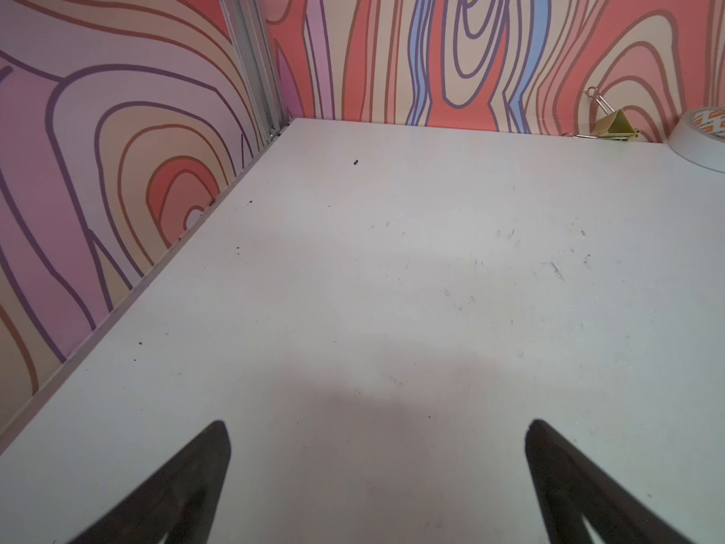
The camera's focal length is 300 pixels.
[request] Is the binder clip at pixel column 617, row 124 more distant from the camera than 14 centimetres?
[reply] yes
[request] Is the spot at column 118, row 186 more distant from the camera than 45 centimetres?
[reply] no
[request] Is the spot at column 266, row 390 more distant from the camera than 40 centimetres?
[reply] no
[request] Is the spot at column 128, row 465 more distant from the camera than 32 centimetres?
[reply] no
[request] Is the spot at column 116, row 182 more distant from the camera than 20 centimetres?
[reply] yes
